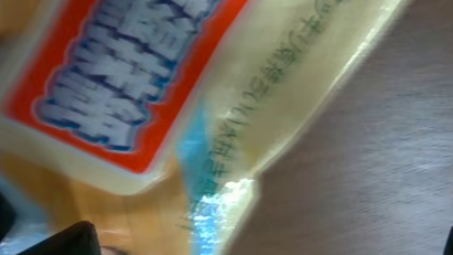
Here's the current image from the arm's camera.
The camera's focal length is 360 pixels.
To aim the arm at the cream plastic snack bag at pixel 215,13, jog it 20 millimeters to the left and 49 millimeters up.
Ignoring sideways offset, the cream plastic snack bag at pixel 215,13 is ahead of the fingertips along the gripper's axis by 60 millimeters.
